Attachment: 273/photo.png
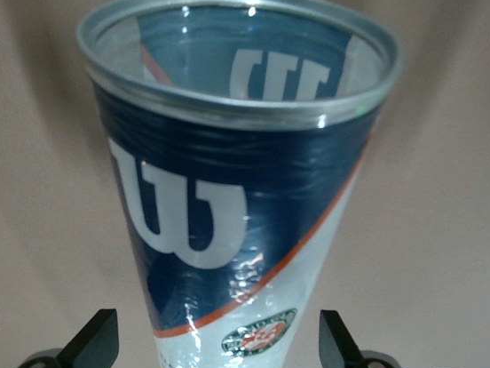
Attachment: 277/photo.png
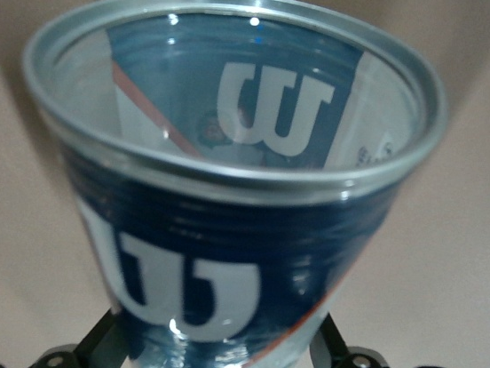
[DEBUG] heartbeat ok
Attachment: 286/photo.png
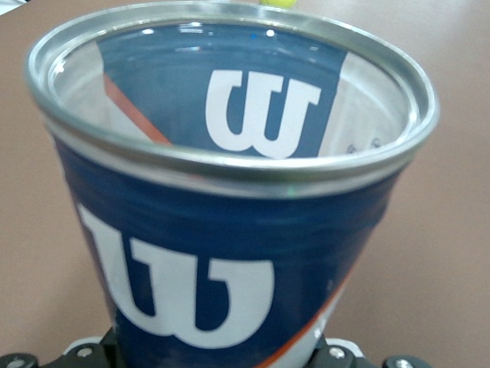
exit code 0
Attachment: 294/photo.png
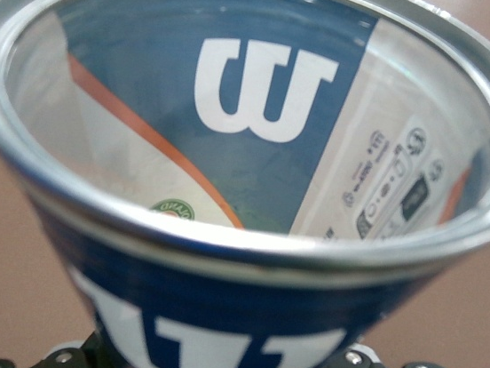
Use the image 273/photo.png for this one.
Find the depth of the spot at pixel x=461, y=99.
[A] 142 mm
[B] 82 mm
A
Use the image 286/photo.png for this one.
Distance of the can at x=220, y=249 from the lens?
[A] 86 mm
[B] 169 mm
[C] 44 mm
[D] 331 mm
A
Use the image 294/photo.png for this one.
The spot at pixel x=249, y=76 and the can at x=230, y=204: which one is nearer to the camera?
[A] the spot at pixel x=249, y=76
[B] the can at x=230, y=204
A
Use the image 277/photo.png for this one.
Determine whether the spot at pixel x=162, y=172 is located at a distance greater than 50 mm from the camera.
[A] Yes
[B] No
A
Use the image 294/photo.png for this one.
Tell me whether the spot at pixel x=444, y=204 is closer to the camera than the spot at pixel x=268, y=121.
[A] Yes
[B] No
A
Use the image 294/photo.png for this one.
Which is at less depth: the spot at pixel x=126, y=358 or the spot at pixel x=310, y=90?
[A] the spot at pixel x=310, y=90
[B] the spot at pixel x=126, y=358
B
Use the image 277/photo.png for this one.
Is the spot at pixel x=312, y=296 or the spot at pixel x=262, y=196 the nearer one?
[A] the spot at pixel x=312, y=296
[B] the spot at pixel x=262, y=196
B
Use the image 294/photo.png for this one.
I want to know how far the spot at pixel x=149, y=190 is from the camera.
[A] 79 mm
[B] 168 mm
B
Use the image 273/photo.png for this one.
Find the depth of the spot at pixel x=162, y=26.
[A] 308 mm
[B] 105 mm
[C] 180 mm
B
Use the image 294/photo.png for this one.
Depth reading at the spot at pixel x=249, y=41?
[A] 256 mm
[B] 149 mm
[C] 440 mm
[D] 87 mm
B
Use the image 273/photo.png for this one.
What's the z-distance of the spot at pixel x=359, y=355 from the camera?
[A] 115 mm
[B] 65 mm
A
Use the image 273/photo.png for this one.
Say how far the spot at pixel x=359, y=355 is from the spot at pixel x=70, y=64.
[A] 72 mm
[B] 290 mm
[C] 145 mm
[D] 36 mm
C
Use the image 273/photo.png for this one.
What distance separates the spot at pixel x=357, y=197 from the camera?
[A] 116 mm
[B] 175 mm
B
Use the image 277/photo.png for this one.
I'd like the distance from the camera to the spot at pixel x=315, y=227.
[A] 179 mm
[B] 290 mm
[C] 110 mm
C
